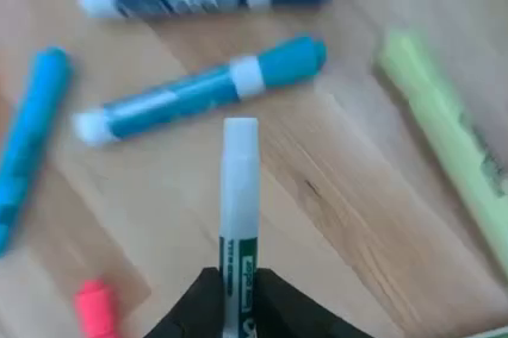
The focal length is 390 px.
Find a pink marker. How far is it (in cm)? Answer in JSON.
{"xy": [94, 306], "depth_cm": 19.9}
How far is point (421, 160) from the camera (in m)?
0.170
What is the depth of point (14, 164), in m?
0.207
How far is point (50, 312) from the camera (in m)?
0.223
